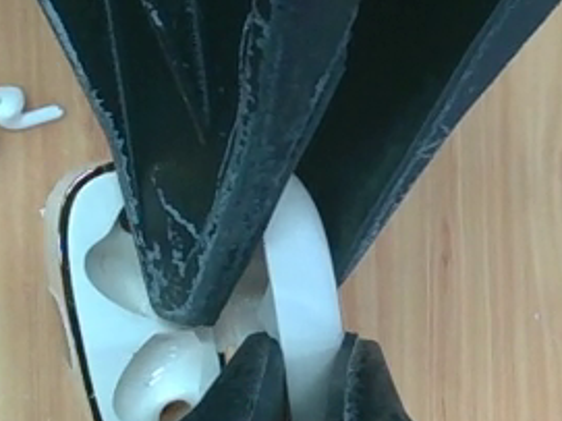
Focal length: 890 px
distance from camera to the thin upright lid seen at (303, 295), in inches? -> 5.2 inches
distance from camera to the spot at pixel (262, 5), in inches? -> 3.5 inches
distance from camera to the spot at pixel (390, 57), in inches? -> 5.0 inches
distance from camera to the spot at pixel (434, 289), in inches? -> 18.5 inches
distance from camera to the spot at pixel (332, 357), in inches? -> 5.2 inches
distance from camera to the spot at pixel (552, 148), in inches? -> 19.8 inches
